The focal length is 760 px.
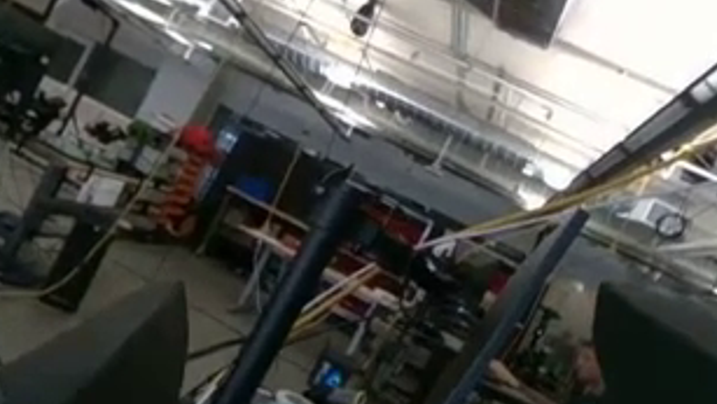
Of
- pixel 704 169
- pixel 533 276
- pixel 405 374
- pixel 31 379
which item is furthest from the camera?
pixel 704 169

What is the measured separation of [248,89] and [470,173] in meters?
1.552

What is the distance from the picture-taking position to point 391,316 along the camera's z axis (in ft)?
12.601

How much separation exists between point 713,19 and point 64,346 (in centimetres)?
348.5

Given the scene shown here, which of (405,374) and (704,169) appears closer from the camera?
(405,374)

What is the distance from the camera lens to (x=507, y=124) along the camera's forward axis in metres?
4.906

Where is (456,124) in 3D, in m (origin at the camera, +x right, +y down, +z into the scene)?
(0.620, -0.497, 4.882)

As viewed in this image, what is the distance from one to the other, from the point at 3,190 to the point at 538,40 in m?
2.846

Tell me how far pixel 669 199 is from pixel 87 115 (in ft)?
11.949

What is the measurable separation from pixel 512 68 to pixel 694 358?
4751mm

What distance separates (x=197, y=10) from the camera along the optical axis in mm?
4855

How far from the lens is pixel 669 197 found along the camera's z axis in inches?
187.30

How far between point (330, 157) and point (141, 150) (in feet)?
3.949

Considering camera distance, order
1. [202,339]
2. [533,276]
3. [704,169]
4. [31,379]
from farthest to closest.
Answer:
[704,169]
[202,339]
[533,276]
[31,379]

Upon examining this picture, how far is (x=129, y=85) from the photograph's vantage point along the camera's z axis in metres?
4.824

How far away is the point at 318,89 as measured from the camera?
194.31 inches

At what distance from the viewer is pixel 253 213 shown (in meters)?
4.899

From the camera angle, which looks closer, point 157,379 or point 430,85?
point 157,379

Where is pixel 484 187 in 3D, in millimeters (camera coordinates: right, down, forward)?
(818, -95, 5012)

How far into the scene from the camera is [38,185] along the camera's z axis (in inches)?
149.48

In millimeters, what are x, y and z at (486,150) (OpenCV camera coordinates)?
(818, -334, 4917)

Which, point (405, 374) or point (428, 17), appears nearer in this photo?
point (405, 374)

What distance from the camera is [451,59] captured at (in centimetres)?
495.9
